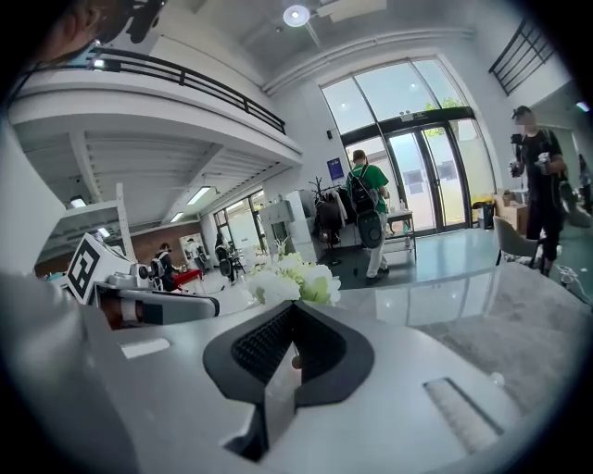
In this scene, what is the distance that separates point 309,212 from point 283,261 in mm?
3139

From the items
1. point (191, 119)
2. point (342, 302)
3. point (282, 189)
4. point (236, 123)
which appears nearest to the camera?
point (342, 302)

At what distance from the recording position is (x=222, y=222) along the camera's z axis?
4.774 metres

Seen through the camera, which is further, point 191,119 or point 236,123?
point 236,123

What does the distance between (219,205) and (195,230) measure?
4.371ft

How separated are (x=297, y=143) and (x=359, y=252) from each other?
3055 millimetres

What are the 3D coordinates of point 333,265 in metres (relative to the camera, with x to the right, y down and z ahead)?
(0.771, 0.645, 2.694)

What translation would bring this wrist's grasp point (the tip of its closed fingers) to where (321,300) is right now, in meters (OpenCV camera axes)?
(0.044, 0.037, 0.068)

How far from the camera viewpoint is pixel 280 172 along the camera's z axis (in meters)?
3.632

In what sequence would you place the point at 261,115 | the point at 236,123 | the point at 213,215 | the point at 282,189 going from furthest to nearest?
the point at 213,215 → the point at 282,189 → the point at 261,115 → the point at 236,123

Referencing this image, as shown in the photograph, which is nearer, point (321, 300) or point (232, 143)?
point (321, 300)

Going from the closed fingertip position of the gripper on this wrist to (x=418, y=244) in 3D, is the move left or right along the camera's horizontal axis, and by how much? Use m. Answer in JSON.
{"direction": "right", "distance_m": 2.497}

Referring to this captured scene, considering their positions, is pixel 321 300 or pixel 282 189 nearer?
pixel 321 300

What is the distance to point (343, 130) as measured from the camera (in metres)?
2.865

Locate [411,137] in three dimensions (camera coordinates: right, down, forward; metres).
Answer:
(2.587, -2.104, 2.185)

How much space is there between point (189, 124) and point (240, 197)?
141.19 inches

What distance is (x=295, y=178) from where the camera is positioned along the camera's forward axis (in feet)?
11.374

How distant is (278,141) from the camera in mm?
2507

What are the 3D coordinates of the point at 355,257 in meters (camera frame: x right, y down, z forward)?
(1.249, 0.512, 2.716)

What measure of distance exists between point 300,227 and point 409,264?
2.179 meters

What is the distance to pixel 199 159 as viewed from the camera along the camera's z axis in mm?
2199

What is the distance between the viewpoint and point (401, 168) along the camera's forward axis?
2.490m

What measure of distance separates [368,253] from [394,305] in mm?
2677

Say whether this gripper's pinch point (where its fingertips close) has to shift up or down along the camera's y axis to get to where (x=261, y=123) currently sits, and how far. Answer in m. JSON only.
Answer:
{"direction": "up", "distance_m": 1.898}

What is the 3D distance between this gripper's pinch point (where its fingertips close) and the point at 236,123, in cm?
237.0

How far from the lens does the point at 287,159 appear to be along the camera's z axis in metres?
2.858

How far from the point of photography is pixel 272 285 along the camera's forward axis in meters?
0.160
